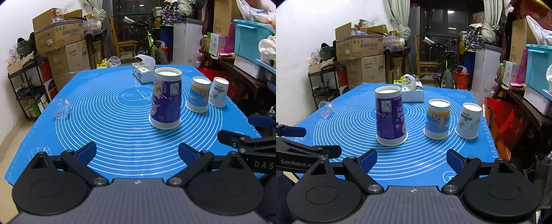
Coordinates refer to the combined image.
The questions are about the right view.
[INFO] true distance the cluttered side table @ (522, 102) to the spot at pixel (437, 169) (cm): 66.9
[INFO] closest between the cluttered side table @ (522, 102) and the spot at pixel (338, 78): cluttered side table @ (522, 102)
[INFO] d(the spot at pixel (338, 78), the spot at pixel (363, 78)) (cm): 29.2
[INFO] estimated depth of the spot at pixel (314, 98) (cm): 110.1
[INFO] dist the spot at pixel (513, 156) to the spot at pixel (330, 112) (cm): 92.2
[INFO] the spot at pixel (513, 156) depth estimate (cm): 56.3
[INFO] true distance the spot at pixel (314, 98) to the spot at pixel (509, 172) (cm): 159.0
